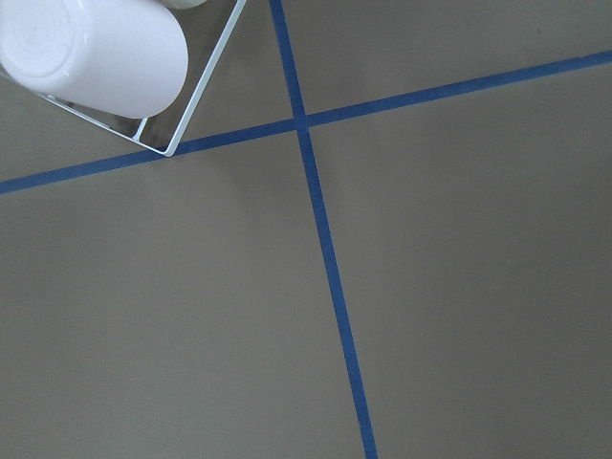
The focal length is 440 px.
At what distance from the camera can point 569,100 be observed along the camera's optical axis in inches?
14.27

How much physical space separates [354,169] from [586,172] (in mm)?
190

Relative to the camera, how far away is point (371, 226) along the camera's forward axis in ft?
1.21

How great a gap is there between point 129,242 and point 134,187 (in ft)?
0.15

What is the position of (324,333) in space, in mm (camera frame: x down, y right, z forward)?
(84, 15, 370)

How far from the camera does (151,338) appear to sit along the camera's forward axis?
37.2cm

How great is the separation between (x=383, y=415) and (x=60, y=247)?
304mm

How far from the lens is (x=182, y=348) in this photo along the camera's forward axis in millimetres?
372

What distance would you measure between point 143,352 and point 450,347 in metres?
0.26

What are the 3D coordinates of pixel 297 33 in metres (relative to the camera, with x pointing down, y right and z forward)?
(-0.163, -0.007, 0.365)

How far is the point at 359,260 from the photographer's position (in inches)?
14.48

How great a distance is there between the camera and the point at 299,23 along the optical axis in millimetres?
365

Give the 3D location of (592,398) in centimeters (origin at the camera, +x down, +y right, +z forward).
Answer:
(13.8, 23.7, 36.6)

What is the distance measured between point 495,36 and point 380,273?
0.22 meters

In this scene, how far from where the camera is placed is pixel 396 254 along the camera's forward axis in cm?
36.7

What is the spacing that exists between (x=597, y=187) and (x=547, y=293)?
9.5 cm

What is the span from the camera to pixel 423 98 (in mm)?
365

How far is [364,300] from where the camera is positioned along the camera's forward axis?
368mm
